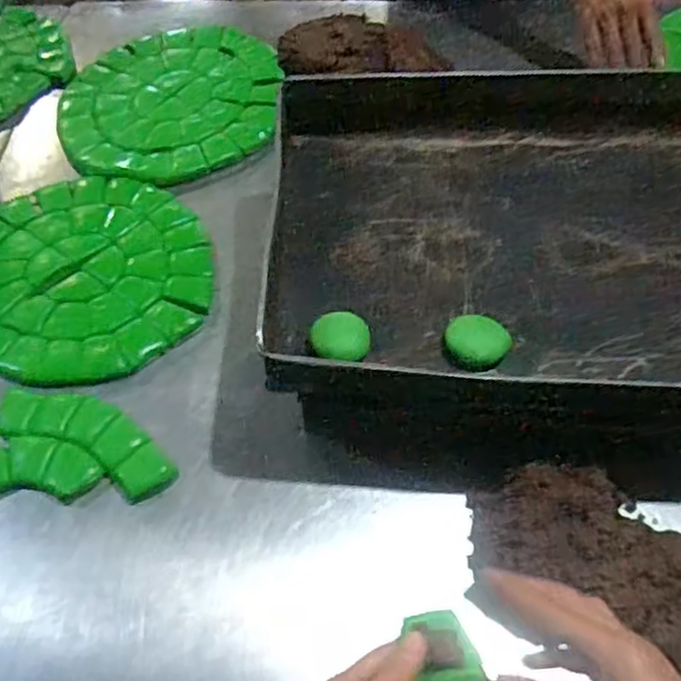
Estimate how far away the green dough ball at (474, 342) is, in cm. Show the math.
Endpoints: (443, 342), (513, 342)
Actual span ≈ 6.3 cm
Apparent span = 513 − 443 = 70 px
Focal length ≈ 680 px
Distance = focal length × actual span ÷ apparent span = 680 × 6.3 ÷ 70 = 61.2 cm
